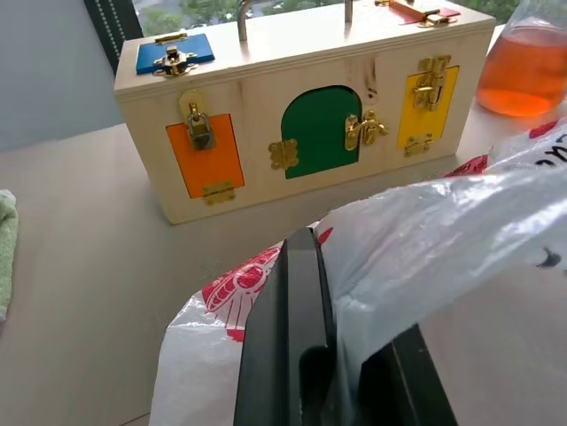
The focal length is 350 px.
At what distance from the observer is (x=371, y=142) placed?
0.976 feet

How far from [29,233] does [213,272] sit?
193 millimetres

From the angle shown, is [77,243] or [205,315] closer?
[205,315]

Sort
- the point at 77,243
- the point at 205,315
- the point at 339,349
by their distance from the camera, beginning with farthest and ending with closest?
the point at 77,243 → the point at 205,315 → the point at 339,349

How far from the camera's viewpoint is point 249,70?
231mm

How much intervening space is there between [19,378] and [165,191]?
0.16 meters

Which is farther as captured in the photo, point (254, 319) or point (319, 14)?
point (319, 14)

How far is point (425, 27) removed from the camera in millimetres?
248

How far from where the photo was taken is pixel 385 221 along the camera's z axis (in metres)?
0.07

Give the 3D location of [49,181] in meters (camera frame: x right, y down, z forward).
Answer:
(-0.261, -0.037, 0.383)

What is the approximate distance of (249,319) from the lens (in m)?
0.07

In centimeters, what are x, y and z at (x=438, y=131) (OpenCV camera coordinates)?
(13.9, -7.5, 31.4)

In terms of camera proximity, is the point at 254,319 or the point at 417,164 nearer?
the point at 254,319

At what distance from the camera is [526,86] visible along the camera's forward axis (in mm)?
351

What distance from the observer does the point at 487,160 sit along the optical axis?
12.1cm

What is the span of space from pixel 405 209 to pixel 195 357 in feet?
0.25

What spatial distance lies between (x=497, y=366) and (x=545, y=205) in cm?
16.1

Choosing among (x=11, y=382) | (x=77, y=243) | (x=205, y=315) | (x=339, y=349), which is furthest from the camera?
(x=77, y=243)

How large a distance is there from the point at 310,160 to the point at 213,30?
0.432ft

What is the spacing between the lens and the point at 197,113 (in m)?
0.24

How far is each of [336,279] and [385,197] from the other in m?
0.02

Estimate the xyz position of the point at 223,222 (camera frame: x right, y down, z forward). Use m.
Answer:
(-0.053, 0.007, 0.306)

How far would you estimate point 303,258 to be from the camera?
7.4 cm
